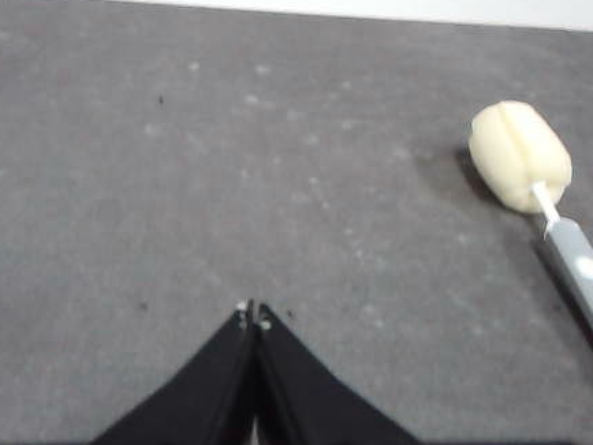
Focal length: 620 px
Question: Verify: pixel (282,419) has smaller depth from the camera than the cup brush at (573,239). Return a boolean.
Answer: true

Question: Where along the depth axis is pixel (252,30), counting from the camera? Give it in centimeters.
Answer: 66.3 cm

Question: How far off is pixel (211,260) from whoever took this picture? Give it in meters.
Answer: 0.335 m

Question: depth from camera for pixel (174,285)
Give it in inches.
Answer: 12.3 in

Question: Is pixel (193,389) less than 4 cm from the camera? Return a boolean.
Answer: false

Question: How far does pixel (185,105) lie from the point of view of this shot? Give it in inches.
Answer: 19.3 in

